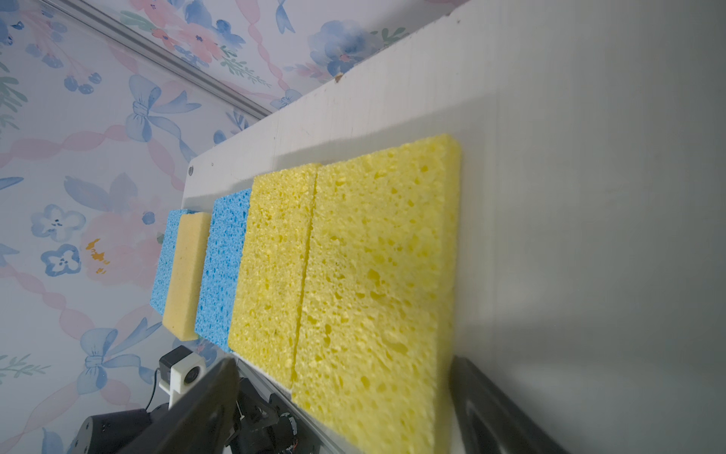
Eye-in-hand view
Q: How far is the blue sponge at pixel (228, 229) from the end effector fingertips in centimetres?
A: 17.2cm
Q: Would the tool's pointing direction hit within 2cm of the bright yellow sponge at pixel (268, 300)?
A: No
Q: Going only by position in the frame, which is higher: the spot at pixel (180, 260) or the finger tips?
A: The spot at pixel (180, 260)
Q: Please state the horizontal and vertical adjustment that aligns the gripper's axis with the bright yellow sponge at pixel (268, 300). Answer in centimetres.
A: 5.1cm left / 2.3cm down
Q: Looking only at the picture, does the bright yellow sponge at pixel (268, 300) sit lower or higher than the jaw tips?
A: Higher
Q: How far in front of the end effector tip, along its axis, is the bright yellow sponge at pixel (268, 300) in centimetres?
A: 6.3cm
